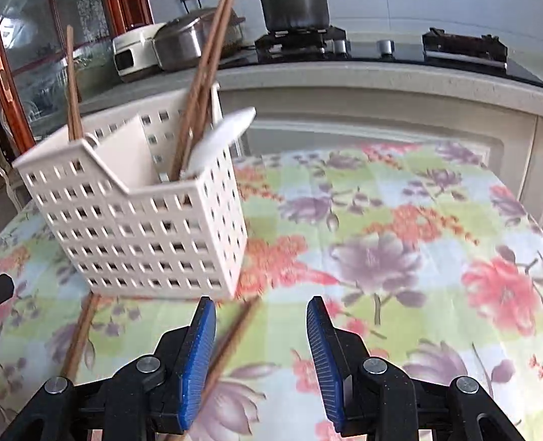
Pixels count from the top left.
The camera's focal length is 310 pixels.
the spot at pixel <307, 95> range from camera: 60.6 centimetres
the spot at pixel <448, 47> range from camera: 56.6 centimetres
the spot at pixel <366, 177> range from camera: 36.4 centimetres
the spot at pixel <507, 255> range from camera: 22.4 centimetres
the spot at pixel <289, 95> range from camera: 62.6 centimetres
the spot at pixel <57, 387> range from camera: 5.8 centimetres
